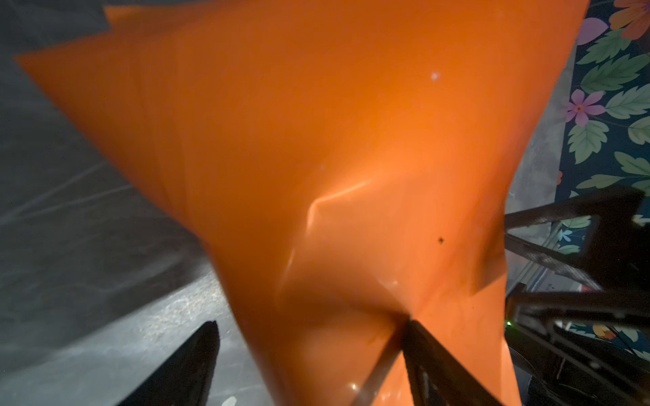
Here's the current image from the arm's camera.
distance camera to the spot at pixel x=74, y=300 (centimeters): 9
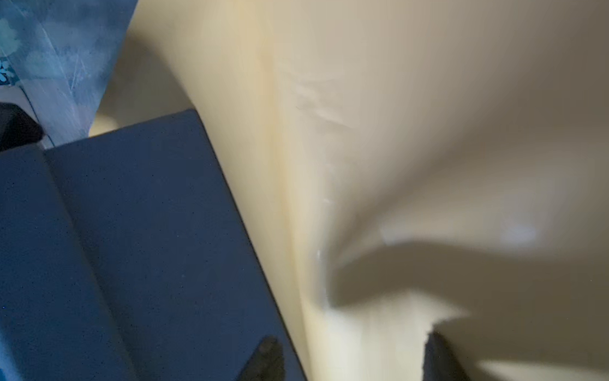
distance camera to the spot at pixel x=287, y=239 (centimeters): 13
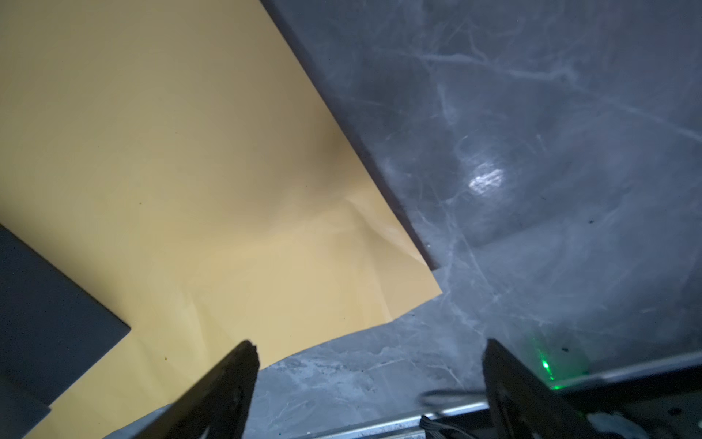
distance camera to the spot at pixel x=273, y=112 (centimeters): 11
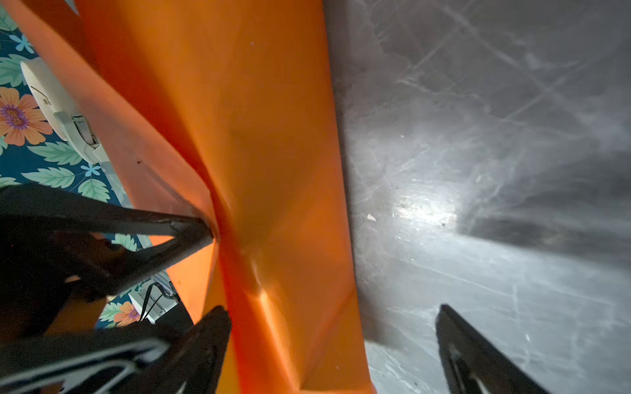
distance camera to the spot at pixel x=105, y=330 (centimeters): 8
